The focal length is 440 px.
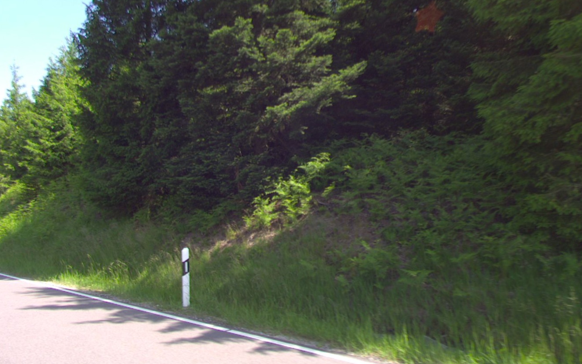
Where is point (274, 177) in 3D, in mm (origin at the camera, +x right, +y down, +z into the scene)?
(-445, -109, 11613)

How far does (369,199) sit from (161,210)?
821cm

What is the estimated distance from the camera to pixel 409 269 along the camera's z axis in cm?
792

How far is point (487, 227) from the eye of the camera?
7.62 m

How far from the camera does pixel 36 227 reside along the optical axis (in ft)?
65.6

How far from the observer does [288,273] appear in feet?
29.0

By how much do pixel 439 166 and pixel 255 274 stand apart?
14.6 feet

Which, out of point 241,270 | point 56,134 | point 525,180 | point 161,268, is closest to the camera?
point 525,180

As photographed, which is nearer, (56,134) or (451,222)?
(451,222)

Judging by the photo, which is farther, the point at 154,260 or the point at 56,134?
the point at 56,134

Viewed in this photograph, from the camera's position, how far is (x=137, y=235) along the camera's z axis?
45.4 feet

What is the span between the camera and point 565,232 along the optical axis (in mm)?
6868

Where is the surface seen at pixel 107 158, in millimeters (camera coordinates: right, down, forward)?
(-6301, -809, 14836)

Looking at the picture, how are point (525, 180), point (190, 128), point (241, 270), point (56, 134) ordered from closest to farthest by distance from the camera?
point (525, 180), point (241, 270), point (190, 128), point (56, 134)

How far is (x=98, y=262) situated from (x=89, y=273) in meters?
0.39

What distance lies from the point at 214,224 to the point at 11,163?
2941 cm

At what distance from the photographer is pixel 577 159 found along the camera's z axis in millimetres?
6838

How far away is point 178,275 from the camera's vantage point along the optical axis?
34.5ft

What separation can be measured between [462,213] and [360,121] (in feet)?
26.0

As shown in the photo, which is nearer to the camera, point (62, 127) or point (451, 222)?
point (451, 222)

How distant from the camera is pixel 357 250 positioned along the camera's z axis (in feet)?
28.8

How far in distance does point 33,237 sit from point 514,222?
1809 centimetres

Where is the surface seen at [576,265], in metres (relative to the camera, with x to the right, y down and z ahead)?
(4.03, 1.16, 6.49)
